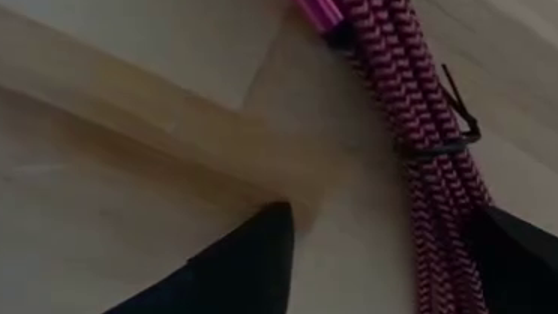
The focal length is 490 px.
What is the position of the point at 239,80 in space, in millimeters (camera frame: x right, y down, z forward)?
(-7, -13, 86)

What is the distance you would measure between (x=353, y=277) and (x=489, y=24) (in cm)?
5.7

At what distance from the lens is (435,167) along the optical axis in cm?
9.2

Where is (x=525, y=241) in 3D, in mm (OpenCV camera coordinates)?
(43, 15, 79)

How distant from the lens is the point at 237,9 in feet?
0.27

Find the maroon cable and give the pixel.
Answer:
(377,38)

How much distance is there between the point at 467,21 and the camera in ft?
0.29

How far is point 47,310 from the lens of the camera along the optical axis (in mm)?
91

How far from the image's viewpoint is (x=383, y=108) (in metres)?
0.09

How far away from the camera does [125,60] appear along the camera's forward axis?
0.270 feet

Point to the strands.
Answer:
[452, 308]

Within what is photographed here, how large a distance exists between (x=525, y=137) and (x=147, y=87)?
74 millimetres

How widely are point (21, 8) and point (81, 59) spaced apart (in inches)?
0.43

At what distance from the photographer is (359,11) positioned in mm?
81

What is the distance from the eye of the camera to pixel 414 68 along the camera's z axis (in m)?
0.09

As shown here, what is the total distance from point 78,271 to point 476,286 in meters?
0.08
